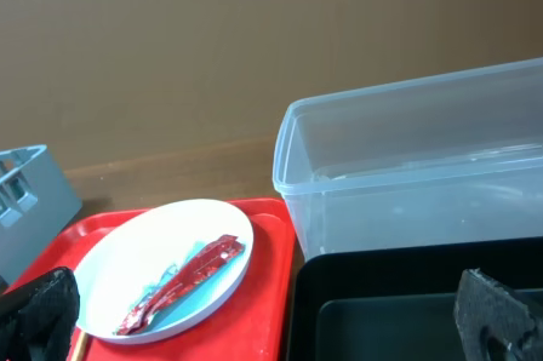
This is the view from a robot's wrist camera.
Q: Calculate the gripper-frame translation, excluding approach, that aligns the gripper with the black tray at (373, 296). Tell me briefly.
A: 83 millimeters to the right and 165 millimeters down.
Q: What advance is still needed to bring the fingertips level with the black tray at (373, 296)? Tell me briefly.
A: 159 millimeters more.
